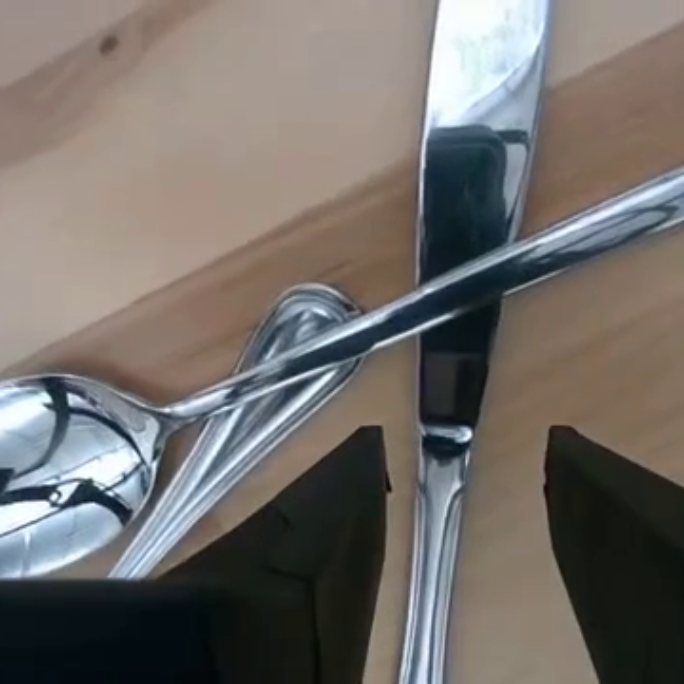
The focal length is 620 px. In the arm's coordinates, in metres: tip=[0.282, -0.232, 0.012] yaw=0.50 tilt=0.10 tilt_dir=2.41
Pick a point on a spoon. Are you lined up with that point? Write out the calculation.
Spoon: pixel (363, 323)
Spot straight below the gripper: (456, 419)
Offset right in the image ~ -0.019 m
Offset up in the image ~ 0.019 m
Image right, in the arm's axes = (cos(yaw), sin(yaw)) = (cos(0.50), sin(0.50)) = (0.878, 0.479)
Image up, in the arm's axes = (-sin(yaw), cos(yaw)) = (-0.479, 0.878)
Move = offset right * image right + offset up * image up = -0.019 * (0.878, 0.479) + 0.019 * (-0.479, 0.878) = (-0.026, 0.008) m
Target = tip + move = (0.282, -0.232) + (-0.026, 0.008) = (0.256, -0.224) m
Length of the move = sqrt((-0.026)**2 + 0.008**2) = 0.027 m
Lined up (within 0.02 m)? 0.027 >= 0.02, so no
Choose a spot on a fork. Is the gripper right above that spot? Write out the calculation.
Fork: pixel (219, 453)
Spot straight below the gripper: (456, 419)
Offset right in the image ~ -0.049 m
Offset up in the image ~ -0.007 m
Image right, in the arm's axes = (cos(yaw), sin(yaw)) = (cos(0.50), sin(0.50)) = (0.878, 0.479)
Image up, in the arm's axes = (-sin(yaw), cos(yaw)) = (-0.479, 0.878)
Move = offset right * image right + offset up * image up = -0.049 * (0.878, 0.479) + (-0.007) * (-0.479, 0.878) = (-0.040, -0.030) m
Target = tip + move = (0.282, -0.232) + (-0.040, -0.030) = (0.242, -0.262) m
Length of the move = sqrt((-0.040)**2 + (-0.030)**2) = 0.050 m
Lined up (within 0.02 m)? 0.050 >= 0.02, so no
